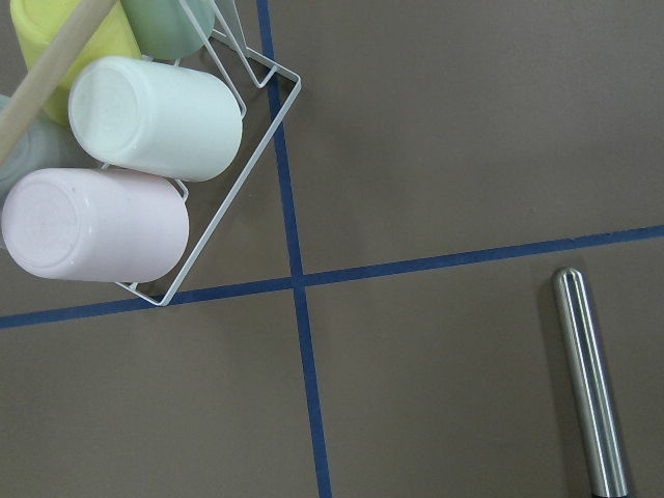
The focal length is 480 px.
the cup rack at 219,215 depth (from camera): 40.8 cm
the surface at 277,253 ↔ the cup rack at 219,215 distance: 5.9 cm
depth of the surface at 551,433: 38.4 cm
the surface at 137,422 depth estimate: 38.6 cm
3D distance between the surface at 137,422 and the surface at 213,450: 6.5 cm
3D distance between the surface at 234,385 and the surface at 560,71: 39.2 cm
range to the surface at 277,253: 40.6 cm
